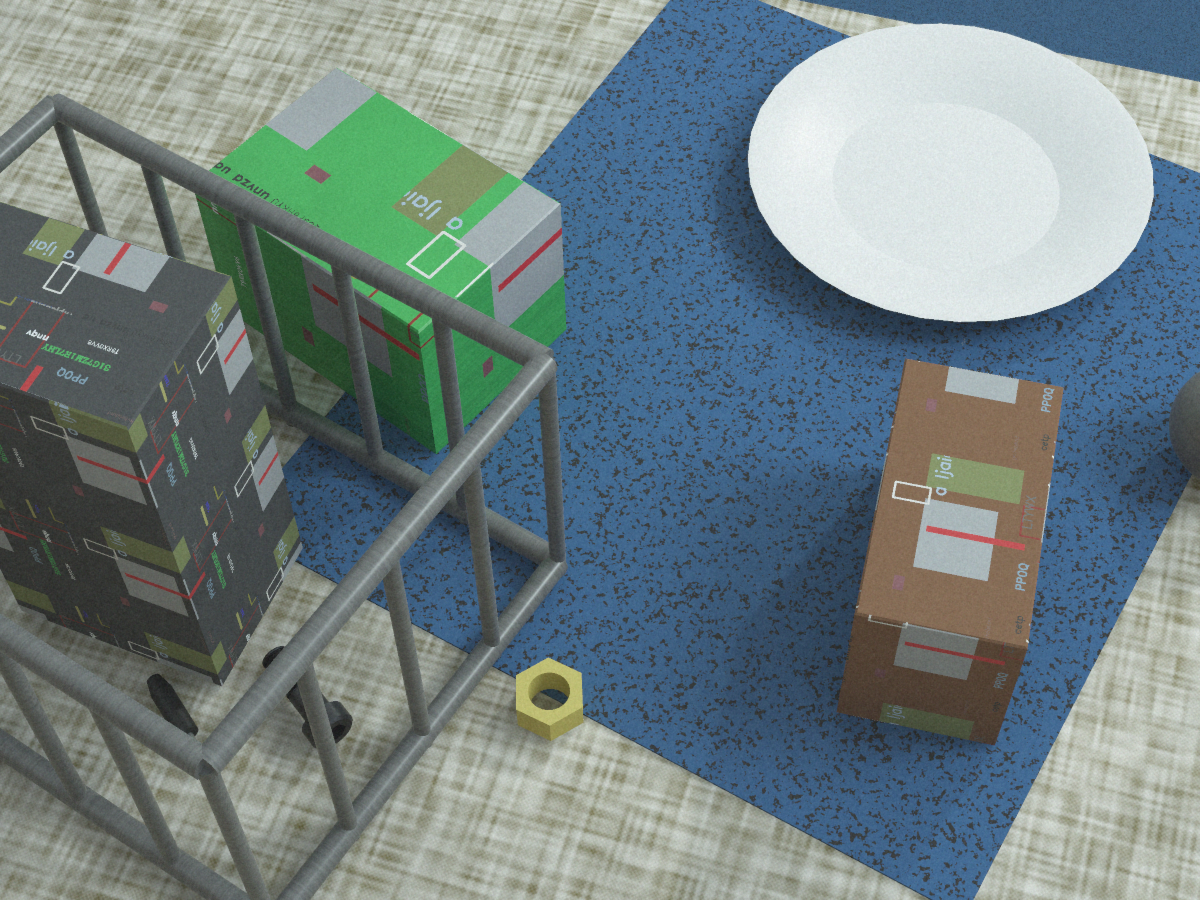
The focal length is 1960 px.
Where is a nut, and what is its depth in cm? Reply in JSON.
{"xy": [545, 680], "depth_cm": 76.9}
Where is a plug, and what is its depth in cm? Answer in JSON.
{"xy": [171, 705], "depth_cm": 76.4}
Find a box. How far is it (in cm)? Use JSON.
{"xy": [134, 449], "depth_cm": 64.2}
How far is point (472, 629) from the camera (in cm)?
79.2
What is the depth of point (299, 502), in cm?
82.8
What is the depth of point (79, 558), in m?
0.732
